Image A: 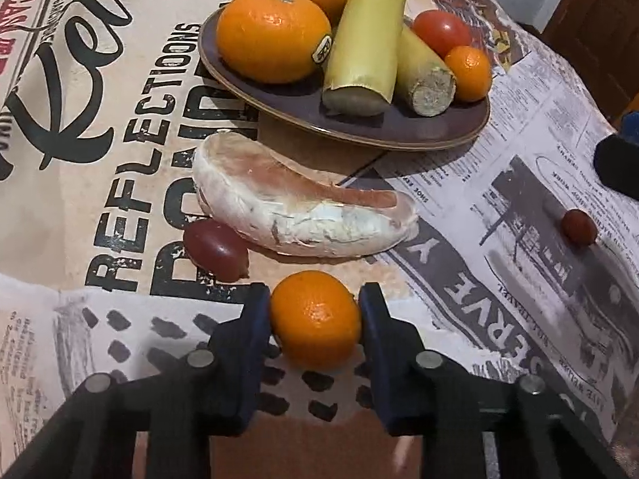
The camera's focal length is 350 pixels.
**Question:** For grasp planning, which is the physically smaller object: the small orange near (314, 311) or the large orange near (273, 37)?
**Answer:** The small orange.

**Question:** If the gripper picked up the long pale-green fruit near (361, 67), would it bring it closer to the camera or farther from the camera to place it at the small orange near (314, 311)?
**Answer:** Closer.

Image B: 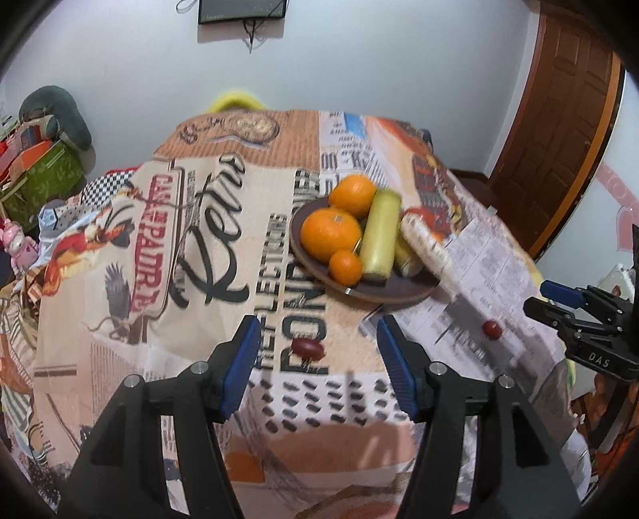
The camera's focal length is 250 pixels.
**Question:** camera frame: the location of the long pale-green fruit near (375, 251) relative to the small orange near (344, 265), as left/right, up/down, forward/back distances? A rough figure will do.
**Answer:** Right: 3 centimeters; up: 1 centimeter; forward: 2 centimeters.

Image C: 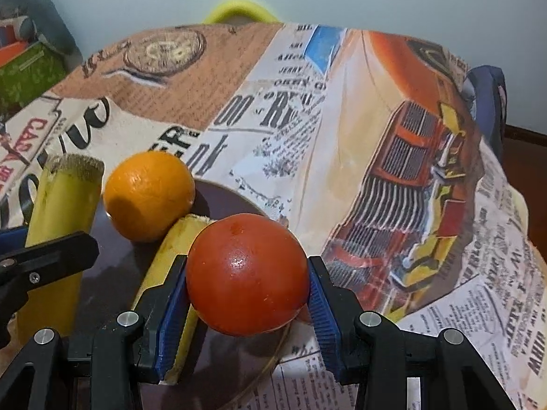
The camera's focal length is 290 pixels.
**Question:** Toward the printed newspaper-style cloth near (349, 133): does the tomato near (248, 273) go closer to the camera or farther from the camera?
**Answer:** Farther.

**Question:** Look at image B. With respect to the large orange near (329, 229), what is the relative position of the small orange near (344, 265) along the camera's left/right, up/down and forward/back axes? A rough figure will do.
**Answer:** Right: 1 centimeter; down: 3 centimeters; back: 2 centimeters.

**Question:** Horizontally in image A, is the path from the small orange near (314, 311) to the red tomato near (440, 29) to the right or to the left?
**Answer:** Right.

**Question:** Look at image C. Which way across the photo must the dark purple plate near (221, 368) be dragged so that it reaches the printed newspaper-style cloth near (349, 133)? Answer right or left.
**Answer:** Right.

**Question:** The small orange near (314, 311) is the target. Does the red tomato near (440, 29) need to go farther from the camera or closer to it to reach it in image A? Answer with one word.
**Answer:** Closer.

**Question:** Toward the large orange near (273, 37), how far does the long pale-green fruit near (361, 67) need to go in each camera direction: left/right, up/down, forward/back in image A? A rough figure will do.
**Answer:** Left: 4 centimeters; up: 2 centimeters; back: 0 centimeters.

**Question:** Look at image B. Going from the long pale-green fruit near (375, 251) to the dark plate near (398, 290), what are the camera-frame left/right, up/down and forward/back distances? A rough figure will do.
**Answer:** Right: 3 centimeters; down: 4 centimeters; forward: 1 centimeter.

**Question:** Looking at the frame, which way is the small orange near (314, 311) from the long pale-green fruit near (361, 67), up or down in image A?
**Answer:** Down.

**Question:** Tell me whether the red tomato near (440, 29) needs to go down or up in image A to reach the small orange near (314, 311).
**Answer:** Down.

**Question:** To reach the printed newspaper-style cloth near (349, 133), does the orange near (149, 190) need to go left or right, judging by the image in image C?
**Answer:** Right.

